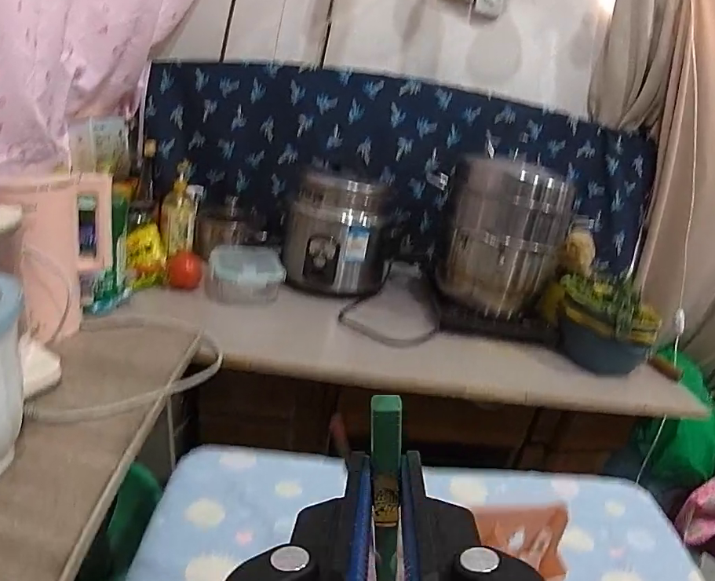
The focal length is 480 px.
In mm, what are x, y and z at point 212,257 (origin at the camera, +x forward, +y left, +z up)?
(1002, 310, 75)

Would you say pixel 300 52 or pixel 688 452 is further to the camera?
pixel 300 52

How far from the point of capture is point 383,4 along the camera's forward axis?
1.200 m

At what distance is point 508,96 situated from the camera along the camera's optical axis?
4.245 feet

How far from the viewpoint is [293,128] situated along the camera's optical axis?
121.5 cm

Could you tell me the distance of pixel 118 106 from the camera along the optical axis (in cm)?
109.1

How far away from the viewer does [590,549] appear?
48.5 centimetres

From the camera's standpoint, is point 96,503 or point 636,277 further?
point 636,277

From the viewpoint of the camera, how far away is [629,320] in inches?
33.21

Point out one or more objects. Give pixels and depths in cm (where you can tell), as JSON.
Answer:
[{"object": "green chopstick", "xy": [386, 537]}, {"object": "orange tray", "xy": [522, 533], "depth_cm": 37.2}, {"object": "pale blue dotted cloth", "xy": [243, 521], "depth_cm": 48.3}]

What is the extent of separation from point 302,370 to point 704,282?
1.212 metres

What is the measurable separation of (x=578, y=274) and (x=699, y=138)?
581 millimetres

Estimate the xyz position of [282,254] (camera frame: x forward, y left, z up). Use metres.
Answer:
(1.084, 0.170, 0.082)

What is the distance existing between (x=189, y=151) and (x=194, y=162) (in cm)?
3.3

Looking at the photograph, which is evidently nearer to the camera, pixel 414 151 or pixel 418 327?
pixel 418 327

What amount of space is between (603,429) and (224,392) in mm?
837

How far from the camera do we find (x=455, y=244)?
100.5 cm

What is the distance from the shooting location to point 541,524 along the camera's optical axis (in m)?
0.372
